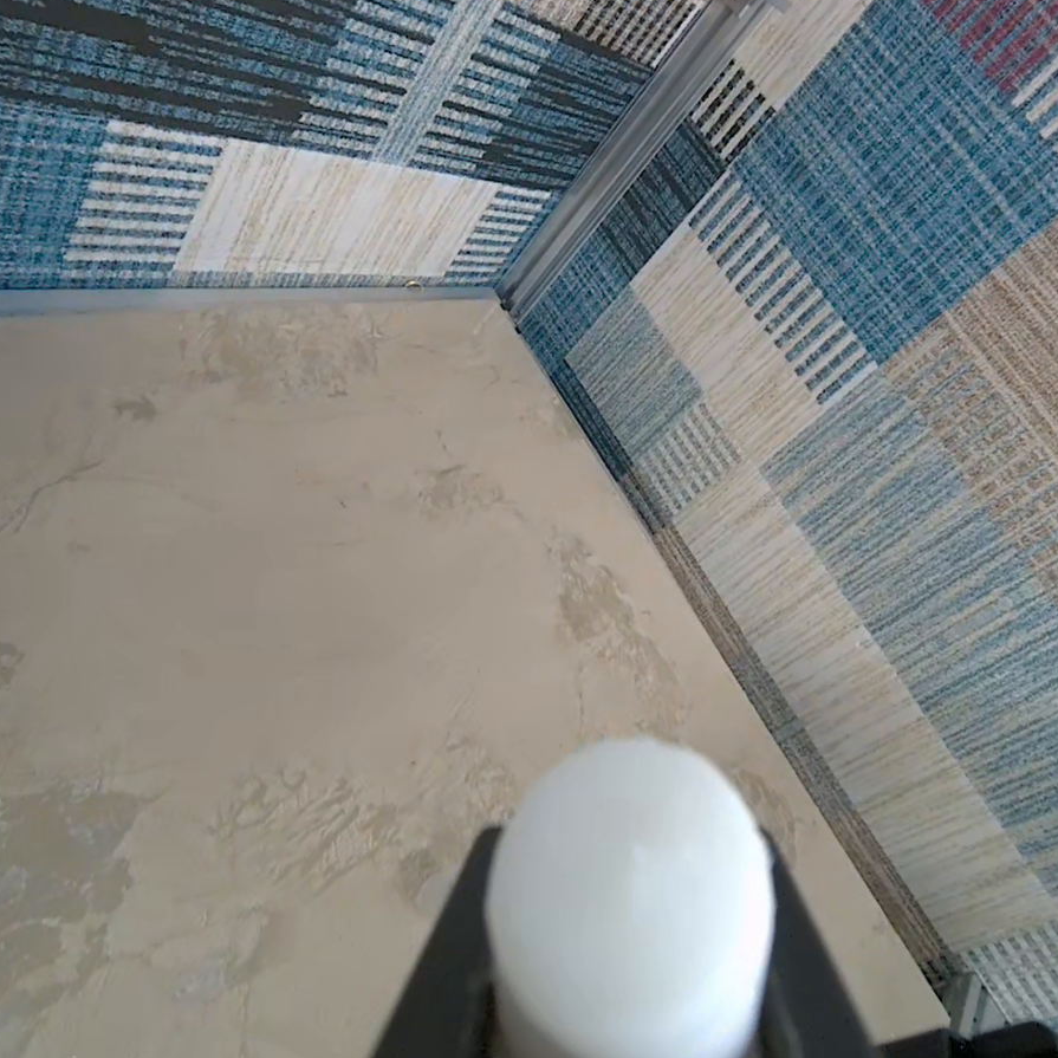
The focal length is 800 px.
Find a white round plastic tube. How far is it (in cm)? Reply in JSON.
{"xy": [629, 901], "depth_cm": 6.5}
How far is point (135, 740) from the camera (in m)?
0.377
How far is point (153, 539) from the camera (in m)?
0.436
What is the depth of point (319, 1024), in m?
0.360
